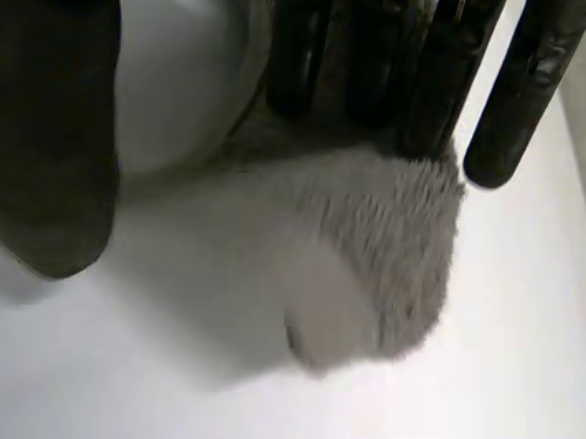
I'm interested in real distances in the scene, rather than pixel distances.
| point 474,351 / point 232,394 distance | 180 mm |
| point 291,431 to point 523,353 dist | 238 mm |
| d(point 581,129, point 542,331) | 355 mm |
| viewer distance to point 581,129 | 646 mm |
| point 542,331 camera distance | 395 mm |
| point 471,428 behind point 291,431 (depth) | 98 mm |
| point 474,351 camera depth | 292 mm |
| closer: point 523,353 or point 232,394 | point 232,394 |
